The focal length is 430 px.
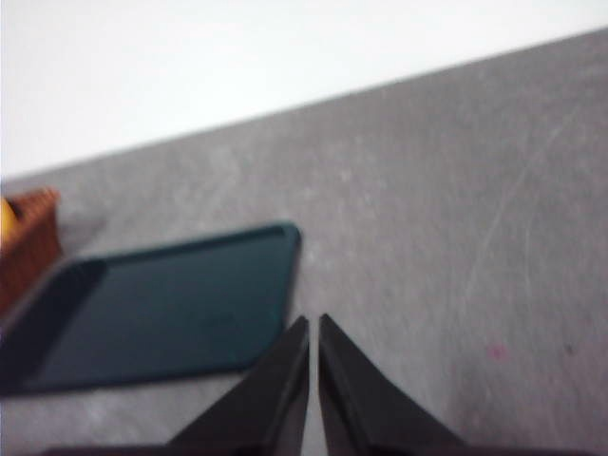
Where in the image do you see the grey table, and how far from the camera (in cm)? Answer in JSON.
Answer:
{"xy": [456, 218], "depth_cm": 35.2}

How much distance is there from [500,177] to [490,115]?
0.14 metres

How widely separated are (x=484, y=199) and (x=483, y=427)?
20.5 cm

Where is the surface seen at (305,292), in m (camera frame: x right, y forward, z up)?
(-0.005, 0.329, -0.050)

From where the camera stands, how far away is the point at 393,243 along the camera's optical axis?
348 millimetres

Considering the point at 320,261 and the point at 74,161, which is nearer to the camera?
the point at 320,261

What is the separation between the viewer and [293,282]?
0.34 meters

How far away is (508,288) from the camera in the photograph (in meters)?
0.28

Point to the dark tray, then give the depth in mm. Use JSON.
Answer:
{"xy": [161, 313], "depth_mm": 353}

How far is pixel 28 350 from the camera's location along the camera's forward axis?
0.36 m

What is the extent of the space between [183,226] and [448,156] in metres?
0.29

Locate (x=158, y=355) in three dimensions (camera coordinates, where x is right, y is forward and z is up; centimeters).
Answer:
(-11.1, 31.1, -9.3)

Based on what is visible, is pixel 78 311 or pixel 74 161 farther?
pixel 74 161

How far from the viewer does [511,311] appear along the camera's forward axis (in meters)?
0.26

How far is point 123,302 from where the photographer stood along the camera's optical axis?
15.04 inches

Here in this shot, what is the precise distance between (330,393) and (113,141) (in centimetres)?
79.4

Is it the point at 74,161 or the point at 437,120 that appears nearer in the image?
the point at 437,120

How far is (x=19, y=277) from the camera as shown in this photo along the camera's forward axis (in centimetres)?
44.0

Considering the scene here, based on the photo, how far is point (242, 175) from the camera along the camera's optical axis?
54.6 centimetres
